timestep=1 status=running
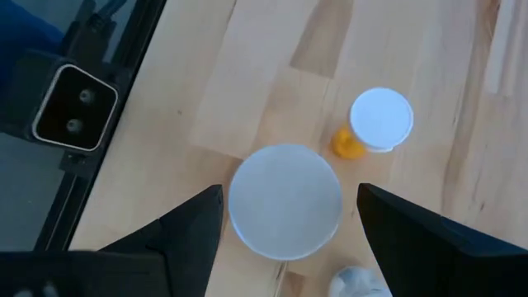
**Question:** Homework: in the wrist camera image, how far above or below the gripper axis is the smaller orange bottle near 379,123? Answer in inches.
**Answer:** You need 1.0 inches up.

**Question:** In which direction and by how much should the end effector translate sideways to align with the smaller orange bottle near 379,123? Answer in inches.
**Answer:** Looks like 1.4 inches to the right.

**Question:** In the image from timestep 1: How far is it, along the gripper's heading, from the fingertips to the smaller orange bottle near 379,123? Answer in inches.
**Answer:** About 0.5 inches along the axis.

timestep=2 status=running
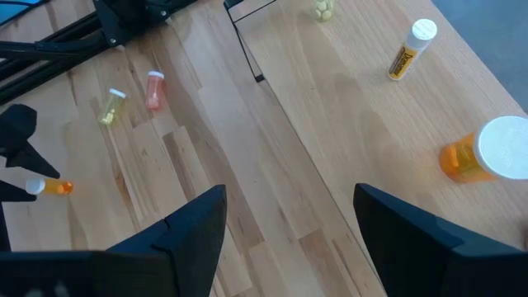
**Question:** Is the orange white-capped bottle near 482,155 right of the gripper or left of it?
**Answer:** Right!

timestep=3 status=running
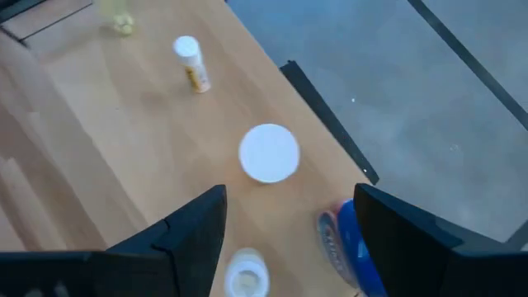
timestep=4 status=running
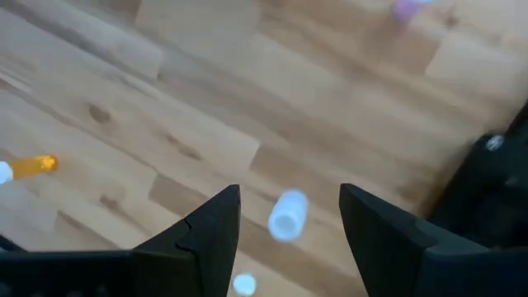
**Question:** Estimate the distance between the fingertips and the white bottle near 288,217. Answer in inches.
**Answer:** I estimate 5.2 inches.

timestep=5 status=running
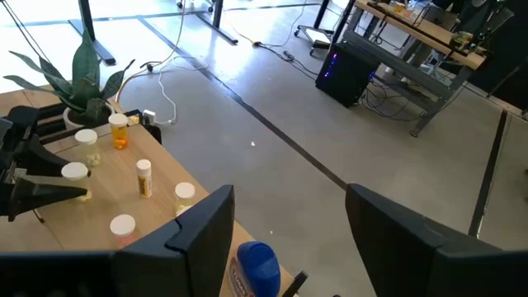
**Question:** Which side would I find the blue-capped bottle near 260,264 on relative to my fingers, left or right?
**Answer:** My answer: left.

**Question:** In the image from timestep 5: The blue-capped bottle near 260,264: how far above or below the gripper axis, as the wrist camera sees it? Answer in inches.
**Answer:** Move 6.6 inches down.

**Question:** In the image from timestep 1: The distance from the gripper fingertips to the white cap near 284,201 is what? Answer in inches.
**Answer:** Looks like 0.3 inches.

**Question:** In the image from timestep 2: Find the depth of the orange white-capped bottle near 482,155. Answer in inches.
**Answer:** Approximately 7.3 inches.

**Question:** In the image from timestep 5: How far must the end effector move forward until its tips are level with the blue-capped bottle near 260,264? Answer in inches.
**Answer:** Roughly 5.4 inches.

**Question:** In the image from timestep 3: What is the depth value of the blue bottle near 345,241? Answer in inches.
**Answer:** About 7.1 inches.

